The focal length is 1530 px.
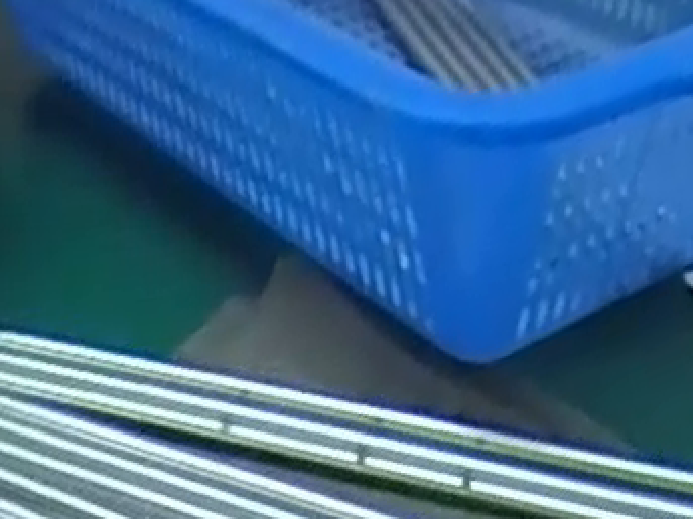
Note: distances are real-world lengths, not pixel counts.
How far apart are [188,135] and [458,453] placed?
0.17 m

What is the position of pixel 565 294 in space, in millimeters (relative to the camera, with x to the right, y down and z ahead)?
(64, 10, 445)

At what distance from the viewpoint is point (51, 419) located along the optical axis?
0.42 m

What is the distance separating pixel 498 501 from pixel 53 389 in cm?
13.1

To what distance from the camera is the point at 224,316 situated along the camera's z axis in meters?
0.47

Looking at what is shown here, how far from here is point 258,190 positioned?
493 mm

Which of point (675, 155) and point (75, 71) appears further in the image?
point (75, 71)

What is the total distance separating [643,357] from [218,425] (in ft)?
0.44

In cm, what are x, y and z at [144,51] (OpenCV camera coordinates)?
(-6.7, -7.0, 50.9)

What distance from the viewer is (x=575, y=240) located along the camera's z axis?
42.8cm

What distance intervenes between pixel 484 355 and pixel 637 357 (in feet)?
0.17

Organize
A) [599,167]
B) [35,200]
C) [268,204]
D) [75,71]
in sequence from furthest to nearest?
[35,200] → [75,71] → [268,204] → [599,167]

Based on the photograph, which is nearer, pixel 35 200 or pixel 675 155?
pixel 675 155

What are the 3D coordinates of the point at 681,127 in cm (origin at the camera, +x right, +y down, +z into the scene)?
(9.2, -3.6, 41.5)

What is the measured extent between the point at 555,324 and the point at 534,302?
0.060 feet

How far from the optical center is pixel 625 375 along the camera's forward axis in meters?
0.46

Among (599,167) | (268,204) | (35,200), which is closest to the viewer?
(599,167)

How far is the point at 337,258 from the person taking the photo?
482 mm

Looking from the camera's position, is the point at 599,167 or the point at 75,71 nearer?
the point at 599,167

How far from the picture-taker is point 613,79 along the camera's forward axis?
0.36 meters

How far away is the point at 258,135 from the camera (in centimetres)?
46.5

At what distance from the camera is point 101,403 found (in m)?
0.43

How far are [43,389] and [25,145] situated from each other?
0.21 meters
